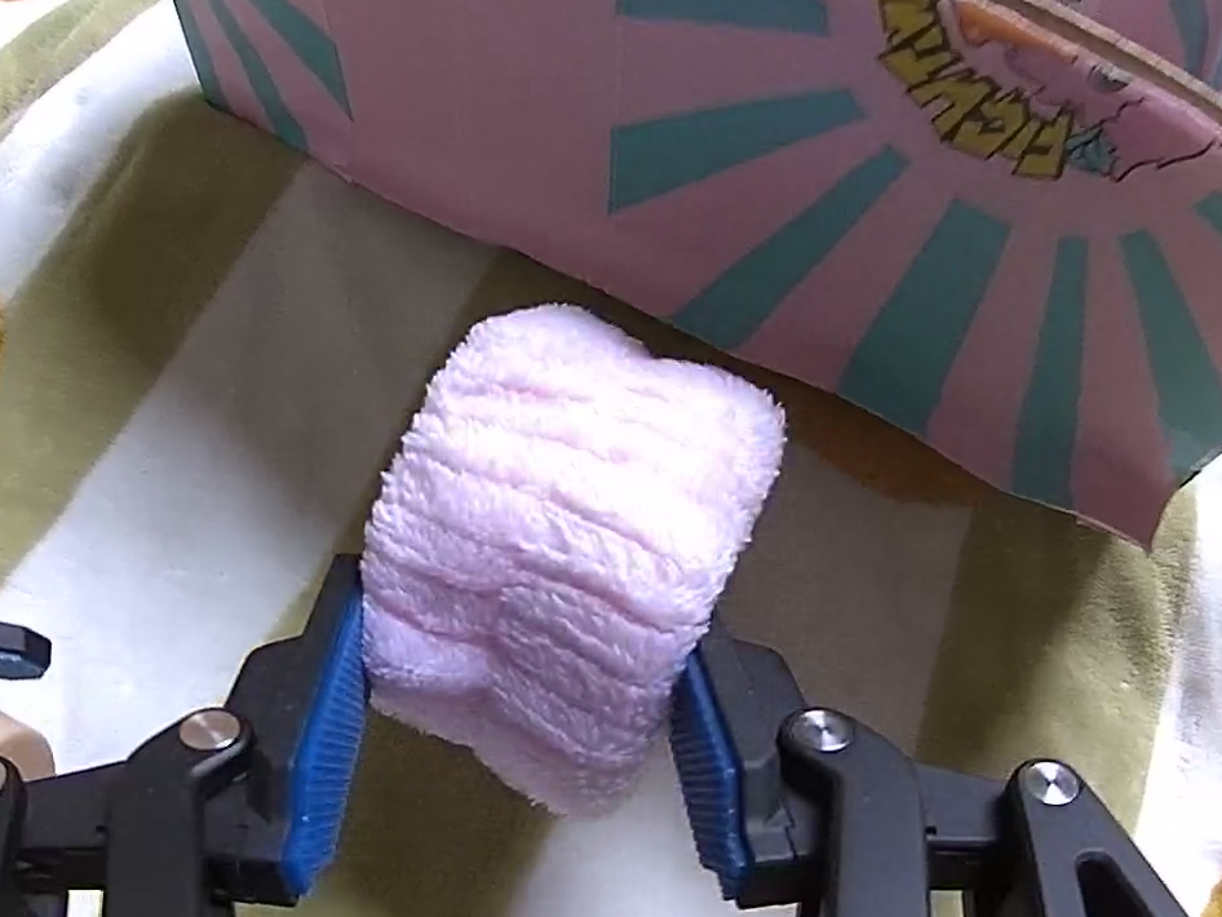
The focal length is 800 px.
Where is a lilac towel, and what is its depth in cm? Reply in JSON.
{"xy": [575, 491], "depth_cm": 9.9}
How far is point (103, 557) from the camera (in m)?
0.17
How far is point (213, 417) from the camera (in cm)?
19.4
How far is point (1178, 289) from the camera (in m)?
0.10
